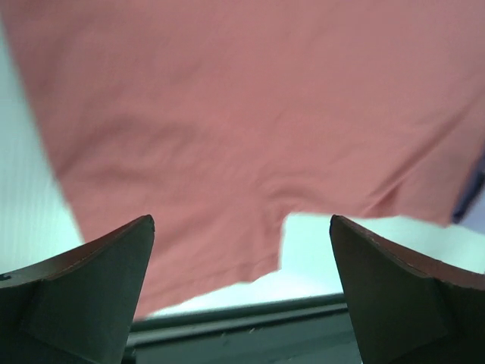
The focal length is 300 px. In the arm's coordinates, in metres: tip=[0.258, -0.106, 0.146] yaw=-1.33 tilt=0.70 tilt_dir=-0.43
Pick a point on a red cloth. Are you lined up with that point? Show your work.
Red cloth: pixel (220, 117)
Where the gripper would land if lowered straight down: (166, 160)
Offset right in the picture: about 0.051 m
Offset up in the picture: about 0.035 m
Picture right, in the arm's axes = (cos(yaw), sin(yaw)) = (cos(-1.33), sin(-1.33)) = (0.238, -0.971)
Picture up, in the arm's axes = (-sin(yaw), cos(yaw)) = (0.971, 0.238)
Move = offset right * picture right + offset up * picture up = 0.051 * (0.238, -0.971) + 0.035 * (0.971, 0.238) = (0.046, -0.041) m
Goal = tip + move = (0.258, -0.106) + (0.046, -0.041) = (0.304, -0.147) m
Distance to move = sqrt(0.046^2 + (-0.041)^2) = 0.062 m
Lined up (within 0.02 m)? 0.062 >= 0.02, so no
